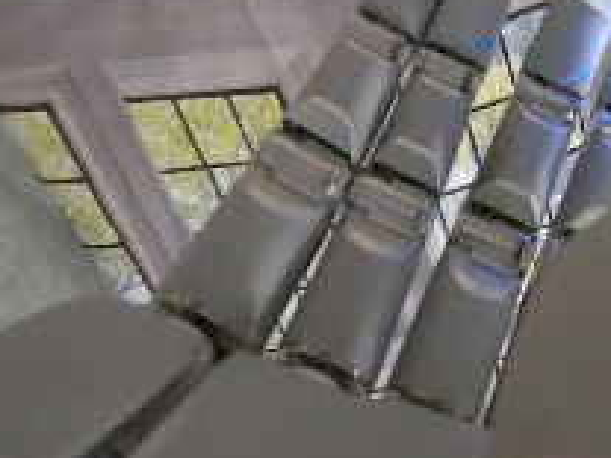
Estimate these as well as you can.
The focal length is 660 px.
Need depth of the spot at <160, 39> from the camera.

27.7 inches.

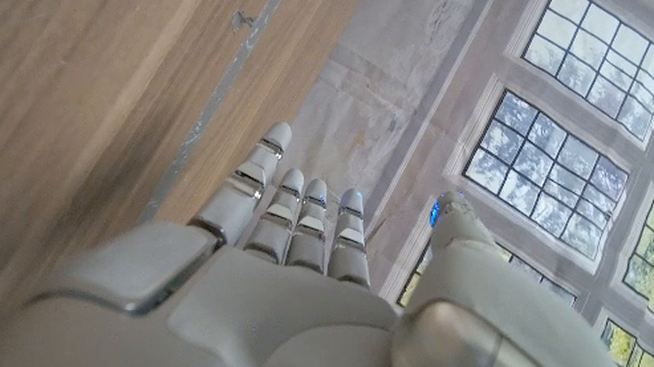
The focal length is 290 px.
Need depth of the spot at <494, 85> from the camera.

20.8 inches.

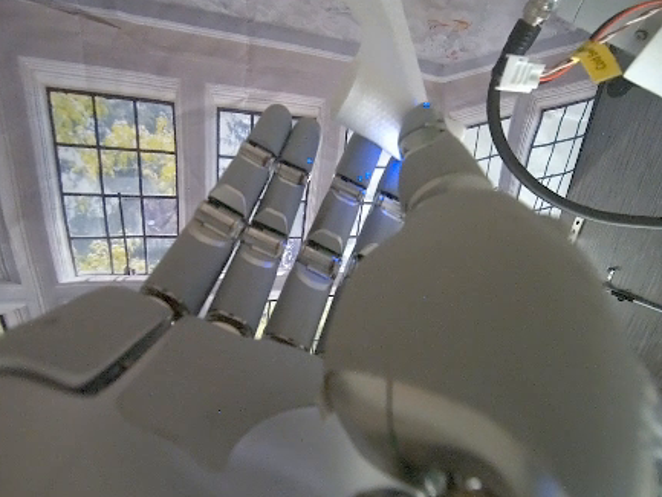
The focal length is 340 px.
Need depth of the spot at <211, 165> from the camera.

21.6 inches.

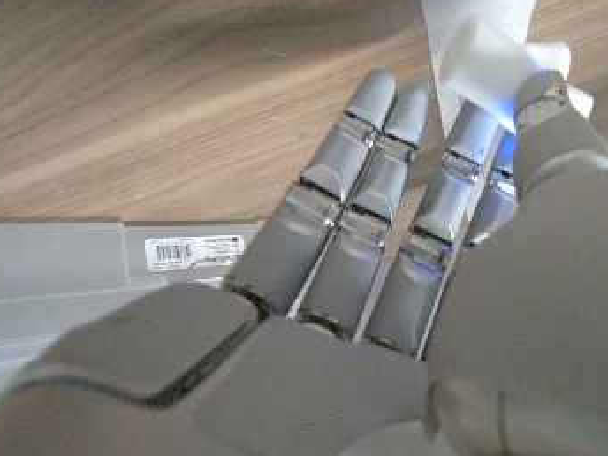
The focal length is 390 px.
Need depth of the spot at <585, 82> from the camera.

9.5 inches.

